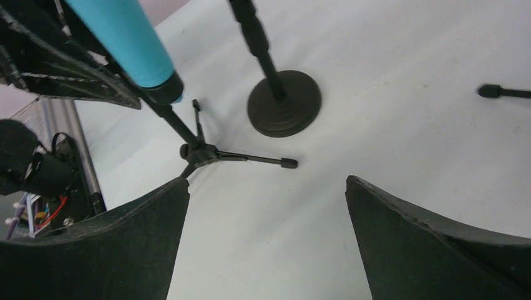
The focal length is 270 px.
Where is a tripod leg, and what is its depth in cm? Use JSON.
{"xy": [286, 162], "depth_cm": 34.1}
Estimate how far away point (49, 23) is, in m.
0.169
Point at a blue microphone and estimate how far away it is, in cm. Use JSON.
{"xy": [115, 19], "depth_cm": 14.1}
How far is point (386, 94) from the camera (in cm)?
35.3
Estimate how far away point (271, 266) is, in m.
0.301
